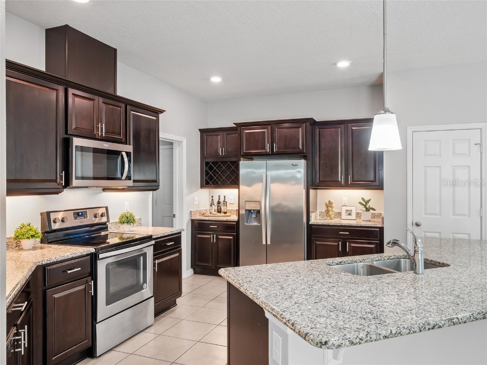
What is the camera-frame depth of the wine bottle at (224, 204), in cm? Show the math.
Edge pixels: (224, 195), (224, 214)
True size parallel to the image plane ≈ 30.4 cm
Size in pixels = 214 − 195 = 19 px
Focal length ≈ 370 px
Depth = focal length × true size / size in pixels = 370 × 30.4 / 19 = 592.0 cm
